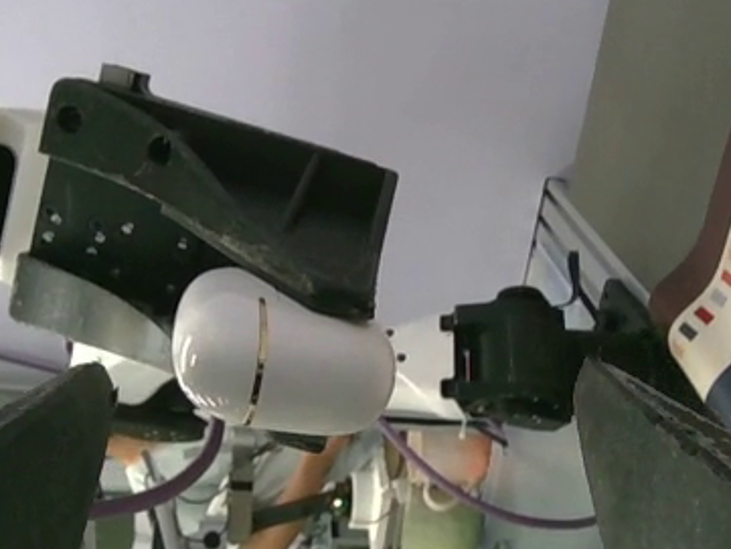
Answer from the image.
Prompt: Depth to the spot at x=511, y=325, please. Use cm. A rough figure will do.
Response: Its depth is about 53 cm.

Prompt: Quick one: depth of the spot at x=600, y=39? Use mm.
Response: Approximately 764 mm.

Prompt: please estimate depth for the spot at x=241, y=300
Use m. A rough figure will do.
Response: About 0.16 m.

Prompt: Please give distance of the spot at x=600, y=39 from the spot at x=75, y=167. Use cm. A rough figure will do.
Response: Around 66 cm.

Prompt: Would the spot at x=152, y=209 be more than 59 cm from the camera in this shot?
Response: No.

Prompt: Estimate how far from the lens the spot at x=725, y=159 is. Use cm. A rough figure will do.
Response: Close to 50 cm.

